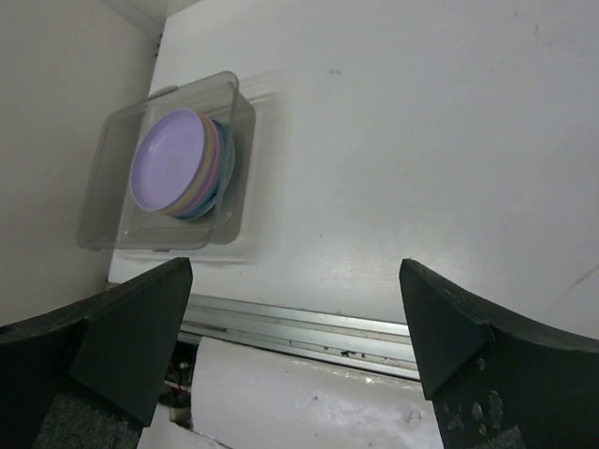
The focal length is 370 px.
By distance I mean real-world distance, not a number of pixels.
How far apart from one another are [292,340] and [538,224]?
35.3 cm

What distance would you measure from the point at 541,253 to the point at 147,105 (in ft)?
2.407

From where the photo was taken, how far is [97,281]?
865 millimetres

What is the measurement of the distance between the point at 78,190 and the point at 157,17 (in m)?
0.510

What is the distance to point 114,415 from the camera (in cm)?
9.4

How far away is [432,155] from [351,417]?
1.140ft

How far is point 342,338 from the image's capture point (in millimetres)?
495

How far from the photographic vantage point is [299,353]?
1.723 feet

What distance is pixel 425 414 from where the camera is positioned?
40.7cm

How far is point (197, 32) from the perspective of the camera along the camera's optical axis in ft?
2.843

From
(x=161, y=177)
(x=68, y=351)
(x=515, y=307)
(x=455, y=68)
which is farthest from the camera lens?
(x=161, y=177)

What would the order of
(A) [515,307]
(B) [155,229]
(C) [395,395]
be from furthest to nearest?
1. (B) [155,229]
2. (C) [395,395]
3. (A) [515,307]

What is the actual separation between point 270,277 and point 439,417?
480mm

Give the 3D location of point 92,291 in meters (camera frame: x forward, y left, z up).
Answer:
(0.854, 0.506, -0.163)

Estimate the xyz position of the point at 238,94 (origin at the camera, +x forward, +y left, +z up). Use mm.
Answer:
(598, 114, 207)

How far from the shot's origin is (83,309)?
0.302 ft

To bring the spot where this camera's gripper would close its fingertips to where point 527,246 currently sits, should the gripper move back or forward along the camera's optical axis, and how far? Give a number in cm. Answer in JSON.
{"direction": "forward", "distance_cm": 24.7}

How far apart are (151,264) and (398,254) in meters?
0.518

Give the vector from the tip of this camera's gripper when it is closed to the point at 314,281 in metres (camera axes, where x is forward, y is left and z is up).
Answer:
(0.383, -0.015, -0.066)

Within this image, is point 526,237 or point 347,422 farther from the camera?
point 347,422

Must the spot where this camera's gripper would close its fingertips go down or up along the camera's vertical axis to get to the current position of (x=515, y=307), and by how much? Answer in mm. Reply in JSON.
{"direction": "down", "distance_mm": 72}

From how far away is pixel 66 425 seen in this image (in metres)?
0.076

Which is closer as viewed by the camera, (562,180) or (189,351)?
(562,180)

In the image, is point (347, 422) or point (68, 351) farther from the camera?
point (347, 422)

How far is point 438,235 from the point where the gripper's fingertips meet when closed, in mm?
345

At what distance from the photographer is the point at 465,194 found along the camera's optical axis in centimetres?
44.5

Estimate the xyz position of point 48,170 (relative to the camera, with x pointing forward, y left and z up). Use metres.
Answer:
(0.787, 0.563, 0.111)
